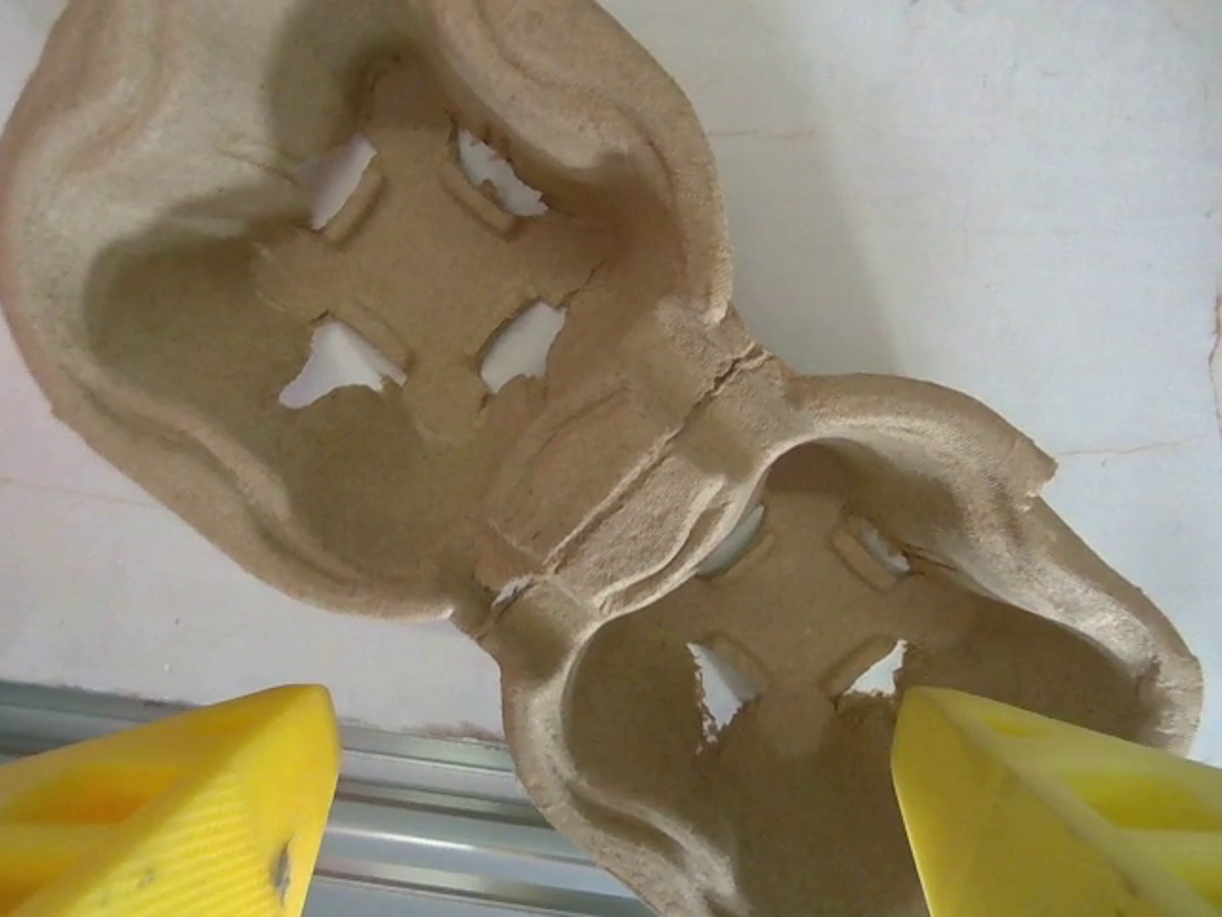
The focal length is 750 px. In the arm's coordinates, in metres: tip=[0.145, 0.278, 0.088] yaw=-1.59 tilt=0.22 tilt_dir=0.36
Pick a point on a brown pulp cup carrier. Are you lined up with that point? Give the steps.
Brown pulp cup carrier: at (573, 459)
Where the gripper would land: (633, 609)
Error right in the picture: about -0.010 m
Error up in the picture: about 0.026 m
Picture right, in the arm's axes = (cos(yaw), sin(yaw)) = (cos(-1.59), sin(-1.59)) = (-0.019, -1.000)
Picture up, in the arm's axes = (-sin(yaw), cos(yaw)) = (1.000, -0.019)
Move = error right * picture right + error up * picture up = -0.010 * (-0.019, -1.000) + 0.026 * (1.000, -0.019) = (0.026, 0.010) m
Goal = tip + move = (0.145, 0.278) + (0.026, 0.010) = (0.171, 0.288) m
Distance to move = sqrt(0.026^2 + 0.010^2) = 0.028 m
Lined up (within 0.02 m)? 0.028 >= 0.02, so no
